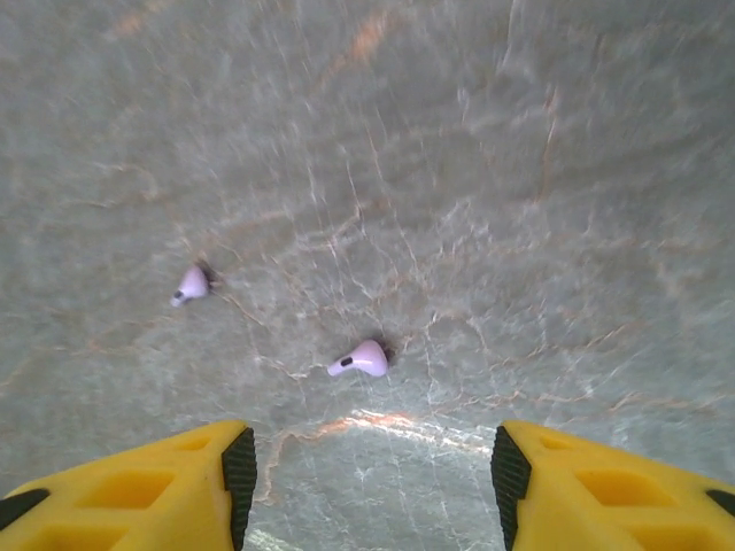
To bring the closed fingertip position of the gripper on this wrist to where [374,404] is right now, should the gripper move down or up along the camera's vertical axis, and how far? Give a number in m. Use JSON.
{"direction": "down", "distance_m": 0.026}

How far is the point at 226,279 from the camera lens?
0.243 metres

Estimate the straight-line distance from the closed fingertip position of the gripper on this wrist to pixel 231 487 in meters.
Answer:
0.029

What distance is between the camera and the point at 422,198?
0.188m

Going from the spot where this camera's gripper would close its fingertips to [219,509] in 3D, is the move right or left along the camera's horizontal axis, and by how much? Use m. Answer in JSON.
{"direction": "left", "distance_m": 0.026}

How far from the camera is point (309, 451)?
22.7cm

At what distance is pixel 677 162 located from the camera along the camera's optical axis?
0.146 metres

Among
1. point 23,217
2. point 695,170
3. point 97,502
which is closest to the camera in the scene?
point 97,502

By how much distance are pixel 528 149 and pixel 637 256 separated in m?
0.054

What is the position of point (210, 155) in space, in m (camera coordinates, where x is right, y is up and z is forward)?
(-0.087, 0.063, 0.241)

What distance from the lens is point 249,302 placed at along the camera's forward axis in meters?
0.237

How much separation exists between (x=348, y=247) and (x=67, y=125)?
233mm

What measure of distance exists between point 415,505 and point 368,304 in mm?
93

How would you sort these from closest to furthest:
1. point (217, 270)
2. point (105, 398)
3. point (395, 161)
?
point (395, 161) < point (217, 270) < point (105, 398)

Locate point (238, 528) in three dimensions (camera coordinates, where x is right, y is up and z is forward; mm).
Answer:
(-25, -48, 84)

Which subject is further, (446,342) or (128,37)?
(128,37)

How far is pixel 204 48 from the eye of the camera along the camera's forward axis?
0.777 ft

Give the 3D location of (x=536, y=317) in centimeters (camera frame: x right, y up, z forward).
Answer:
(6.3, -1.7, 17.1)

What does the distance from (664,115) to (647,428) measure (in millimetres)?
107

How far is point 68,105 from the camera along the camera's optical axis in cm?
29.7

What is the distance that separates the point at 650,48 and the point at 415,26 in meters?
0.087

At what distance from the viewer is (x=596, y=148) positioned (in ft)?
0.514

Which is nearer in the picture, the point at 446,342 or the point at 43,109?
the point at 446,342

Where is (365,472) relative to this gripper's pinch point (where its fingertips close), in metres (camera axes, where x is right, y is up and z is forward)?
(-0.003, -0.060, 0.119)

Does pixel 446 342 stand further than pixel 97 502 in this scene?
Yes

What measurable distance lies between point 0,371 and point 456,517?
39.2 cm

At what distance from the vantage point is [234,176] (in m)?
0.235
